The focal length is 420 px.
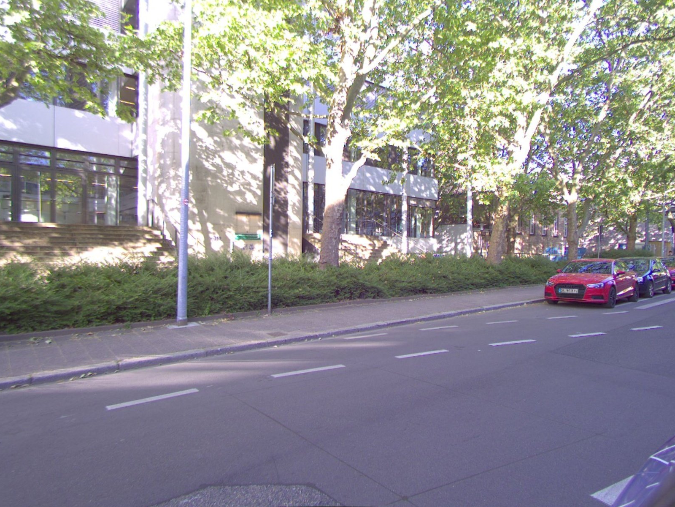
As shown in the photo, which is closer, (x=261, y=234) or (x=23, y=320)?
(x=23, y=320)

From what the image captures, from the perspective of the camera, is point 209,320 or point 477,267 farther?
point 477,267

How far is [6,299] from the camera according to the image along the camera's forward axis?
258 inches

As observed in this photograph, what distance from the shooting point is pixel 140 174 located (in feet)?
52.4

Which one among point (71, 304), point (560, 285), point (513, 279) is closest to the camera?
point (71, 304)

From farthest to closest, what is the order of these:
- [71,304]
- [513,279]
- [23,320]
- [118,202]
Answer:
[118,202]
[513,279]
[71,304]
[23,320]

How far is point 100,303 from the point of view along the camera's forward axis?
7.26 metres

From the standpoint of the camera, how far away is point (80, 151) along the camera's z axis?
18.1 meters

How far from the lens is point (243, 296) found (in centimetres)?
914

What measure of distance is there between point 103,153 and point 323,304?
14.3m

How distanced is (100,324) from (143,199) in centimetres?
995

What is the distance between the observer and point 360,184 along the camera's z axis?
29010 millimetres

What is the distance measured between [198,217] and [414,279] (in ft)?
29.3

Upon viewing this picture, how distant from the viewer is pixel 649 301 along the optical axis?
529 inches

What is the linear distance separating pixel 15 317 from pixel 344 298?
694 centimetres

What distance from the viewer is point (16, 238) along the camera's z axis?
41.2 feet

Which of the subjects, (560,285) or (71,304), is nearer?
(71,304)

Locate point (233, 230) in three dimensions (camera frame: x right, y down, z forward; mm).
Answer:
(-4386, -911, 17524)

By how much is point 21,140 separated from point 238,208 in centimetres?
900

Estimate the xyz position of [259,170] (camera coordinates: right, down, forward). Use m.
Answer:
(-3.44, -3.50, 18.33)

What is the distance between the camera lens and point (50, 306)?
22.5 ft

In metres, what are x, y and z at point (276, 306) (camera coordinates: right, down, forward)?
(-1.41, 1.18, 9.58)

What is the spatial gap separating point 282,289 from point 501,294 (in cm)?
808
